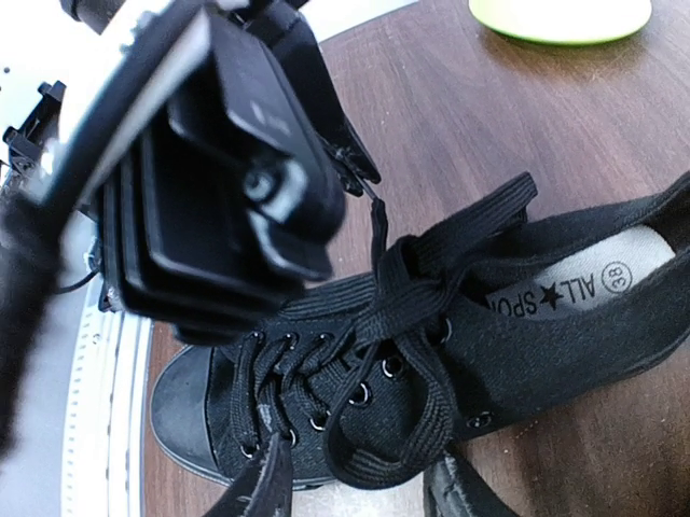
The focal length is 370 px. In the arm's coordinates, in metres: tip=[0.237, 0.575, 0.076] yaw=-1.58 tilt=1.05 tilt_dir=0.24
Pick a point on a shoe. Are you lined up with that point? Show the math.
Shoe: at (490, 318)
Where the gripper would land if lowered straight down: (372, 453)
Gap right in the image ≈ 0.041 m
Gap up in the image ≈ 0.031 m
Image right, in the arm's axes = (cos(yaw), sin(yaw)) = (cos(-1.58), sin(-1.58)) = (-0.009, -1.000)
Image up, in the arm's axes = (-sin(yaw), cos(yaw)) = (1.000, -0.009)
Move = gap right × image right + gap up × image up = 0.041 × (-0.009, -1.000) + 0.031 × (1.000, -0.009) = (0.031, -0.041) m
Target = tip + move = (0.237, 0.575) + (0.031, -0.041) = (0.268, 0.534) m
Distance to move = √(0.031² + (-0.041)²) = 0.051 m
Lined up (within 0.02 m)? 0.051 ≥ 0.02, so no
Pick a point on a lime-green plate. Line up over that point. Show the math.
Lime-green plate: at (559, 22)
Where the gripper would land if lowered straight down: (372, 453)
Gap right in the image ≈ 0.158 m
Gap up in the image ≈ 0.257 m
Image right, in the arm's axes = (cos(yaw), sin(yaw)) = (cos(-1.58), sin(-1.58)) = (-0.009, -1.000)
Image up, in the arm's axes = (-sin(yaw), cos(yaw)) = (1.000, -0.009)
Move = gap right × image right + gap up × image up = 0.158 × (-0.009, -1.000) + 0.257 × (1.000, -0.009) = (0.256, -0.160) m
Target = tip + move = (0.237, 0.575) + (0.256, -0.160) = (0.493, 0.415) m
Distance to move = √(0.256² + (-0.160)²) = 0.302 m
Already lined up (within 0.02 m)? 0.302 ≥ 0.02, so no
